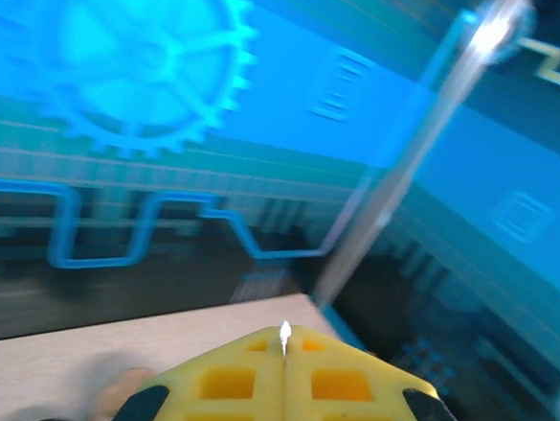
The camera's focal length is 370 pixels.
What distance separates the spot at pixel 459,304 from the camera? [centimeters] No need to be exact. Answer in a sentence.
In camera coordinates, the spot at pixel 459,304 has a depth of 77 centimeters.
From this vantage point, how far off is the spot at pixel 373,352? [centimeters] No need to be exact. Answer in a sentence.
The camera is separated from the spot at pixel 373,352 by 94 centimeters.
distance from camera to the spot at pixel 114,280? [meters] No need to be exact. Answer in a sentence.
The spot at pixel 114,280 appears at a camera distance of 0.64 meters.
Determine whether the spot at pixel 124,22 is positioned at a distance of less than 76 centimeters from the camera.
yes
